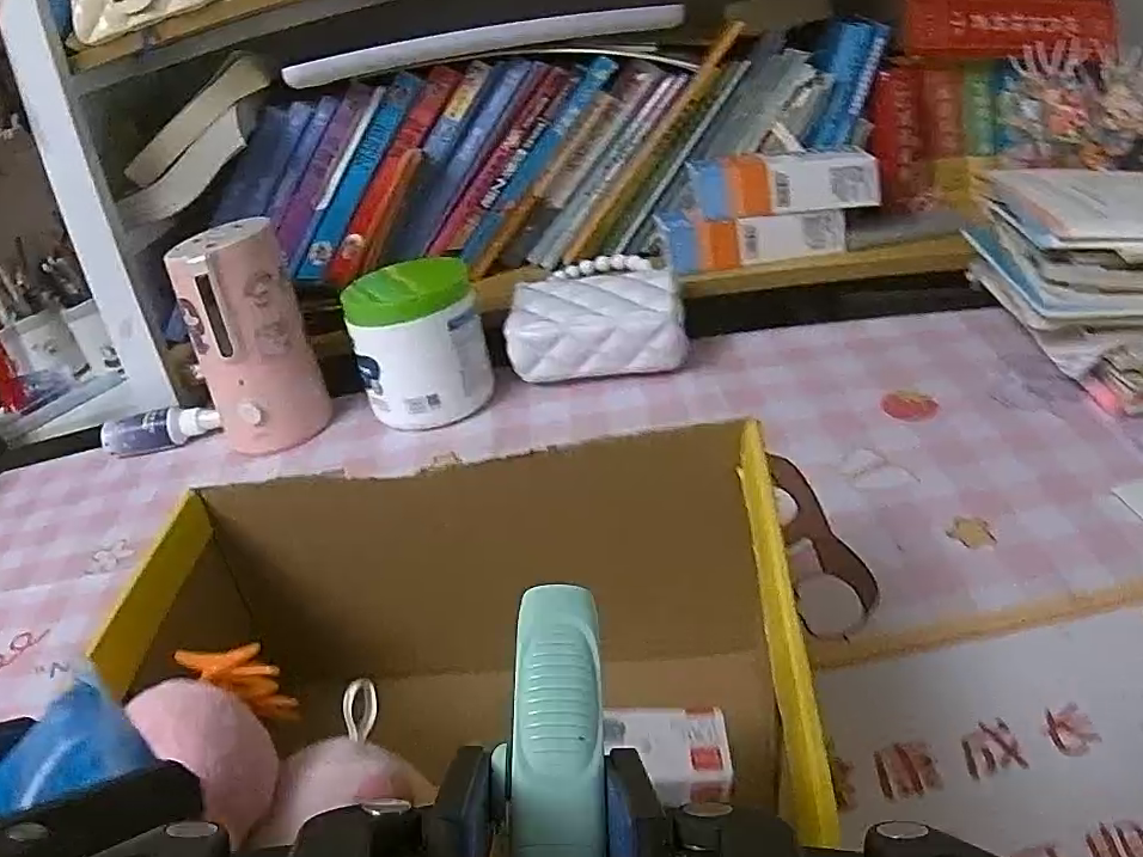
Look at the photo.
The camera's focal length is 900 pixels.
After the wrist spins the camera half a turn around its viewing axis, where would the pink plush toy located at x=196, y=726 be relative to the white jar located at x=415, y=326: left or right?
Right

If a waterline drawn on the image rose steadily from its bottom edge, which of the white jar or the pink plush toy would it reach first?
The pink plush toy

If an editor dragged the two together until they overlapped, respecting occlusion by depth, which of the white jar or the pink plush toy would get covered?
The white jar

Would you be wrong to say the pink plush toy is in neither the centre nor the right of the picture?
No

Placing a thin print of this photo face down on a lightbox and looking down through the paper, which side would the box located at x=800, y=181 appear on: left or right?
Left

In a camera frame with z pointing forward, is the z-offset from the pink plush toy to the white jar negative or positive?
Positive

